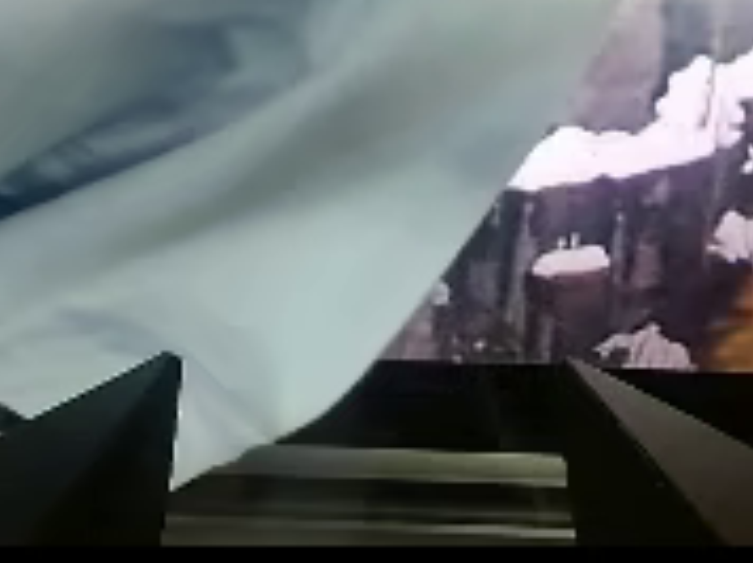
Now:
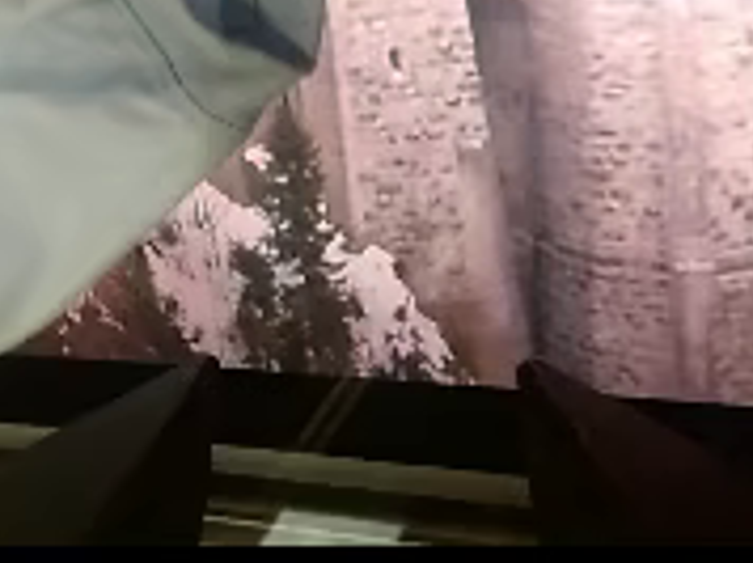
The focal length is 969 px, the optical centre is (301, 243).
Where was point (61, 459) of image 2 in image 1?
on the gripper
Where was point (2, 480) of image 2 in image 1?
on the gripper
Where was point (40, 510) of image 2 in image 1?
on the gripper
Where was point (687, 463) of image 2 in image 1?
on the gripper
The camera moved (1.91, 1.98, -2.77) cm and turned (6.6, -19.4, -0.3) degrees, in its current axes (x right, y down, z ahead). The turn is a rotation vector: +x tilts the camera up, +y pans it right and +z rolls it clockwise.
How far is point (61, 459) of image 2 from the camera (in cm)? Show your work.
Same point in image 1: it moves with the camera, so can't triangulate
Depth ≈ 12.2 cm
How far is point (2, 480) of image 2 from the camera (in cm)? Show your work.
Same point in image 1: it moves with the camera, so can't triangulate
Depth ≈ 11.6 cm
